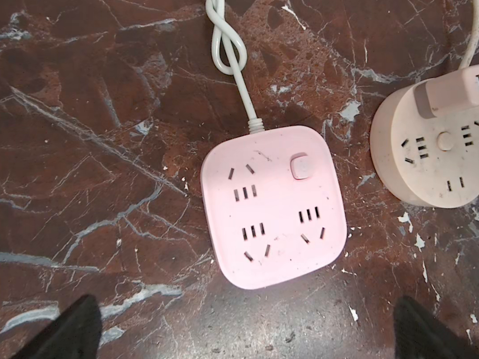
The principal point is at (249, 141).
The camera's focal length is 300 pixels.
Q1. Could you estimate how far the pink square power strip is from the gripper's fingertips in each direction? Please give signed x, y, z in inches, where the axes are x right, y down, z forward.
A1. [0.7, -0.6, 4.6]

